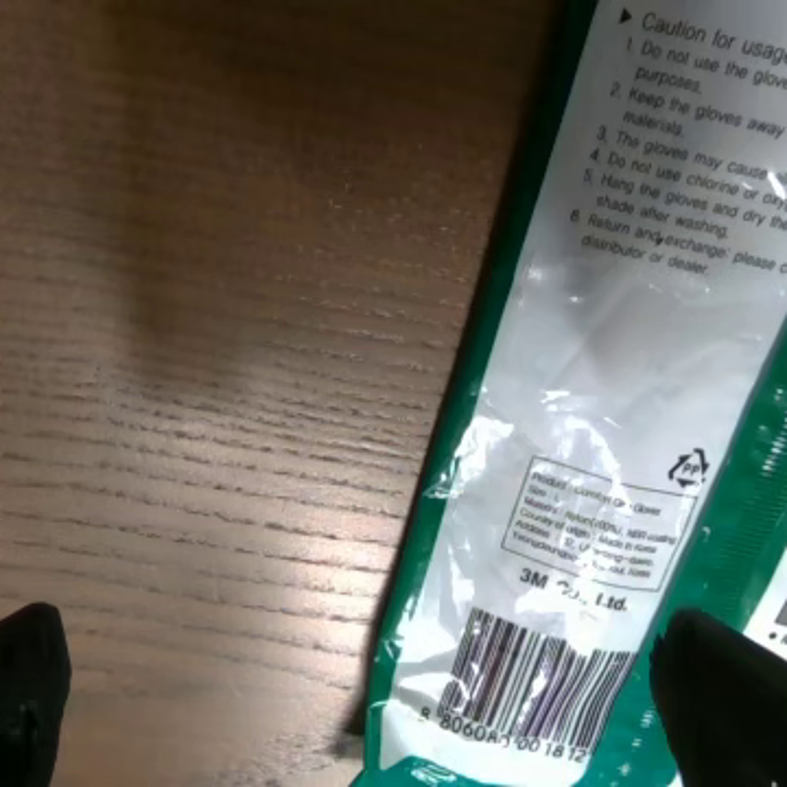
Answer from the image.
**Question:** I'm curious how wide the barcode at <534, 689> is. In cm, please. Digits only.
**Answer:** 3.5

